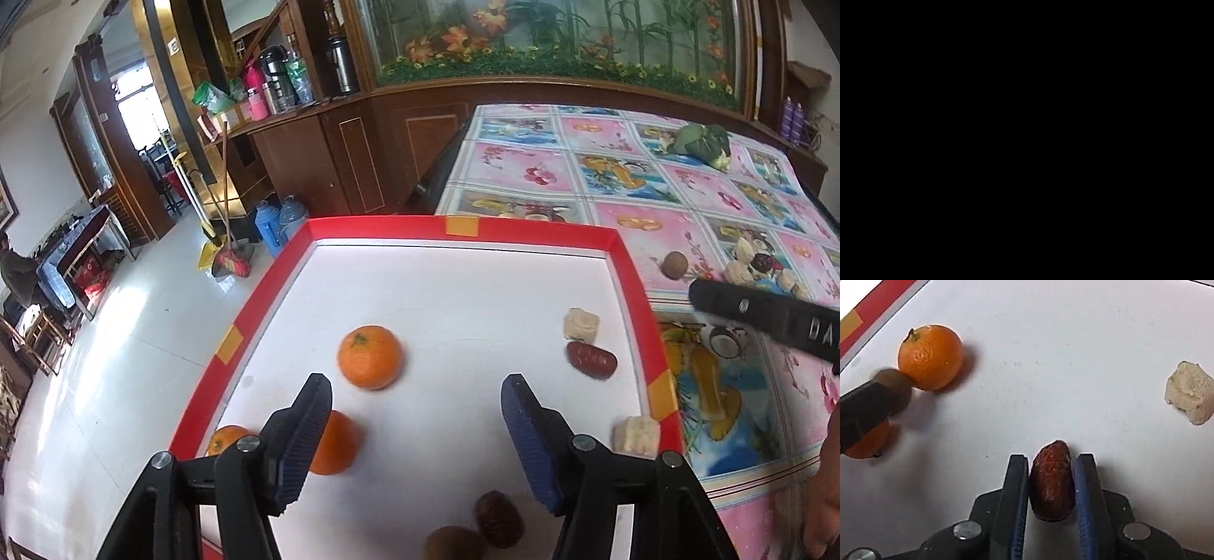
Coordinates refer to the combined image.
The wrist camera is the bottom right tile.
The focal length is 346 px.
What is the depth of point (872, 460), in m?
0.161
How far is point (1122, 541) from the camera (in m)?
0.074
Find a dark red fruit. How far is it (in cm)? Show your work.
Location: (1051, 483)
Opposite edges: (1049, 443), (1054, 522)
Apparent size = sqrt((1054 - 1049)^2 + (522 - 443)^2) = 79 px
Real size ≈ 2.8 cm
Distance = focal length * real size / apparent size = 346 * 2.8 / 79 = 12.3 cm
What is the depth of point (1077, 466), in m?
0.113
